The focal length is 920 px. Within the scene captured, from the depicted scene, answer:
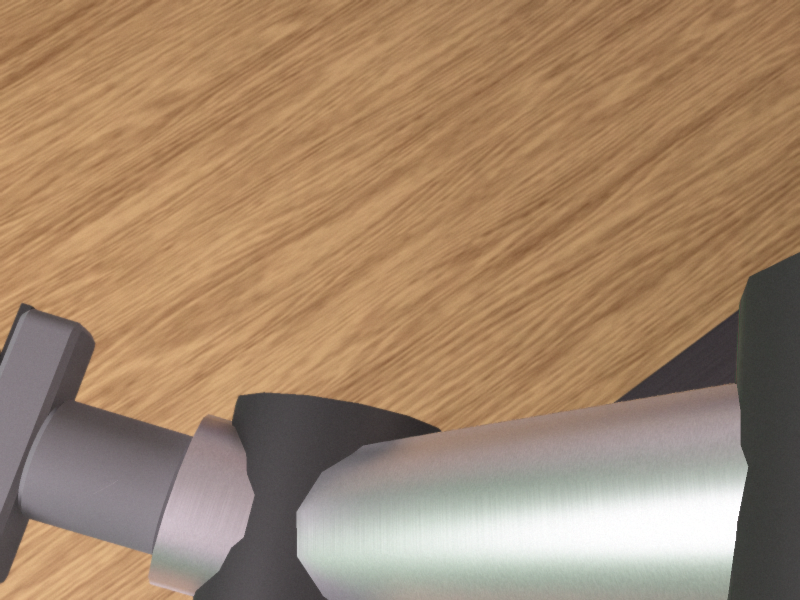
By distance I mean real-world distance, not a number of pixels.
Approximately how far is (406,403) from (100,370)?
539mm

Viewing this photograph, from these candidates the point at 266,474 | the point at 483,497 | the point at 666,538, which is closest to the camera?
the point at 666,538

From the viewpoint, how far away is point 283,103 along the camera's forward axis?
177.8 cm

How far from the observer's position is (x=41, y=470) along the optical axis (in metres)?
0.413

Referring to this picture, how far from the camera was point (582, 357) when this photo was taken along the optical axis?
1.623 m

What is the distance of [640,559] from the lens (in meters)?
0.282

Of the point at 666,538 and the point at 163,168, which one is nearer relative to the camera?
the point at 666,538

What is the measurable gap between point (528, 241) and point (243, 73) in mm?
644

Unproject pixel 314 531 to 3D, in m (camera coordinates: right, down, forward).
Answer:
(-0.036, 0.098, 0.390)

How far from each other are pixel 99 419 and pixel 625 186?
56.40 inches

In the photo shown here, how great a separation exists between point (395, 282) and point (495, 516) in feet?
4.427

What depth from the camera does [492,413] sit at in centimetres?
159.3

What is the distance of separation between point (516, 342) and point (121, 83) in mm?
909

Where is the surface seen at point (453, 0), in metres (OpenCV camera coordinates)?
(0.107, -0.599, 1.848)

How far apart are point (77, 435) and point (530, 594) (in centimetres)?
22.2

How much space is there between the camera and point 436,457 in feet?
1.175

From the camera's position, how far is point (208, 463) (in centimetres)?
41.5

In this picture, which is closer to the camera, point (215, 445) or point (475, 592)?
point (475, 592)

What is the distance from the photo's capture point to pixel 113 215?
1.708 meters

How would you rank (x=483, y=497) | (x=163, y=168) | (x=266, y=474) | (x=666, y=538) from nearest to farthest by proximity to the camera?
(x=666, y=538)
(x=483, y=497)
(x=266, y=474)
(x=163, y=168)

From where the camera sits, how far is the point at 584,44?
5.958 ft

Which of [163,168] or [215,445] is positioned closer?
[215,445]

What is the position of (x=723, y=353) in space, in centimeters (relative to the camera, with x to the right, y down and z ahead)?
(25.9, 4.3, 74.0)
